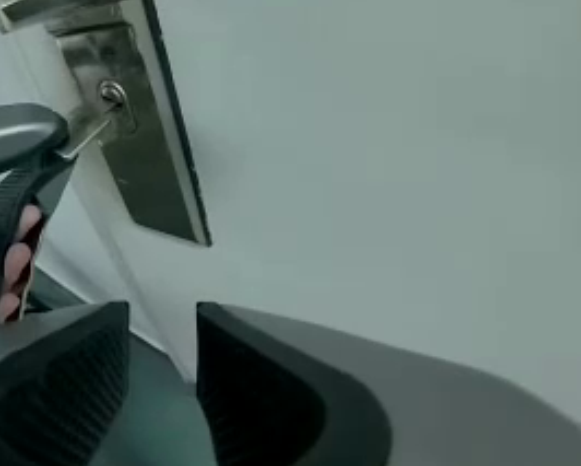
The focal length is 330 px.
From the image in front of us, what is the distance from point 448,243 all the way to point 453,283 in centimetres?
3.6

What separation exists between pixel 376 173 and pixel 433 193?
0.098ft

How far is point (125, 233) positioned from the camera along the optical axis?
310mm

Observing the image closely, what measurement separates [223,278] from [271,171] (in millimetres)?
147

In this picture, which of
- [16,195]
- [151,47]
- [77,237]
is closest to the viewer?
[16,195]

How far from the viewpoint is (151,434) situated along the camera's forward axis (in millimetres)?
869

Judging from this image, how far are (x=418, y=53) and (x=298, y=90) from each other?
0.176ft

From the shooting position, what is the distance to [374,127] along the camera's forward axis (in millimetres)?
152

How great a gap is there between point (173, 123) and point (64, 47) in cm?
8.1

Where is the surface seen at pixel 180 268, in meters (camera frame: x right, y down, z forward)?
(-0.106, 0.038, 0.323)

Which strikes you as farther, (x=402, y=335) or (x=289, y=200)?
(x=402, y=335)

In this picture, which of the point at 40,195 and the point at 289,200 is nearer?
the point at 40,195

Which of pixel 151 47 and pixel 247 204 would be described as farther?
pixel 247 204

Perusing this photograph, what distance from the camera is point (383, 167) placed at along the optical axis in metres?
0.167

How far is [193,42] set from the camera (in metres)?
0.136

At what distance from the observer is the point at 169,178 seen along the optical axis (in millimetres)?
202

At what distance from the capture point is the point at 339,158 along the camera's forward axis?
17.0cm

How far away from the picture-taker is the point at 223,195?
21.7 cm

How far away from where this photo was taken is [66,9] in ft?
0.219

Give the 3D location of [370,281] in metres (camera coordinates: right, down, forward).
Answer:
(0.053, 0.032, 0.238)

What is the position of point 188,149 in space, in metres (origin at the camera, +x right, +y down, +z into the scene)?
(-0.061, -0.050, 0.193)

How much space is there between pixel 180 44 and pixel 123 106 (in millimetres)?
53

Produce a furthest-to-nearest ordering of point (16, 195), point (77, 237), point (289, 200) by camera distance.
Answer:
1. point (77, 237)
2. point (289, 200)
3. point (16, 195)
